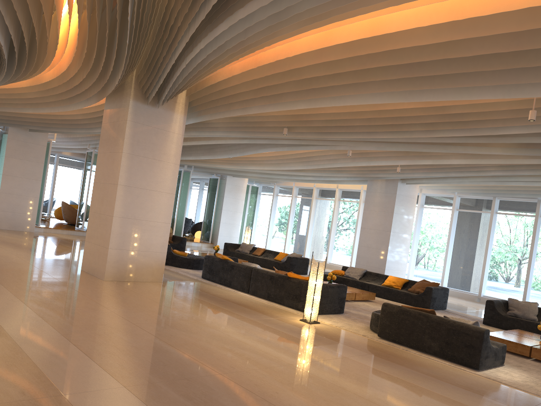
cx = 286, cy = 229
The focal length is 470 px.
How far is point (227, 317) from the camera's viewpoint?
24.2 ft

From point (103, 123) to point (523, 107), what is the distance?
790 cm

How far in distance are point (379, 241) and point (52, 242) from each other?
407 inches

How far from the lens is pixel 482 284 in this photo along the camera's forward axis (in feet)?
50.6

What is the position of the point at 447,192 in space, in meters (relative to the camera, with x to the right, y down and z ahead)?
(5.72, -1.33, 16.64)

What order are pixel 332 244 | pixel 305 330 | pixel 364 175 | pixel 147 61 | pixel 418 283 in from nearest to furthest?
pixel 305 330 < pixel 147 61 < pixel 418 283 < pixel 364 175 < pixel 332 244

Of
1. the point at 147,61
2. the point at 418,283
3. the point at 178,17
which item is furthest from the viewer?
the point at 418,283

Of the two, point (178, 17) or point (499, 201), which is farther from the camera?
point (499, 201)

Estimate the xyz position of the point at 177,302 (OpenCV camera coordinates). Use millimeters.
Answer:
(-1872, 1231, 8013)

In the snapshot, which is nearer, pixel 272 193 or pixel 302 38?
pixel 302 38

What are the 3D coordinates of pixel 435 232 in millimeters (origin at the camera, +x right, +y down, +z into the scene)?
(5422, 83, 17065)

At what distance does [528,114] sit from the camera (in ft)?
22.5

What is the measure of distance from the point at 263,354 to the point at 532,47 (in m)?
4.47

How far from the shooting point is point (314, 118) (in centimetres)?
942

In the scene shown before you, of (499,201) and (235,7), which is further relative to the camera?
(499,201)

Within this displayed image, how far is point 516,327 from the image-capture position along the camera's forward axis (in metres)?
10.00

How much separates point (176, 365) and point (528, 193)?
12779mm

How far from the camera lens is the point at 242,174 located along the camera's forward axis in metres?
20.8

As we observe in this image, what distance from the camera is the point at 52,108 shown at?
38.2 ft

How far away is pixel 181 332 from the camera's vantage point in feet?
19.8

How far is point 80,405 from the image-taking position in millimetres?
3528

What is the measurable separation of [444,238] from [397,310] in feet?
34.1

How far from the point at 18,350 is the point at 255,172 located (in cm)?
1627
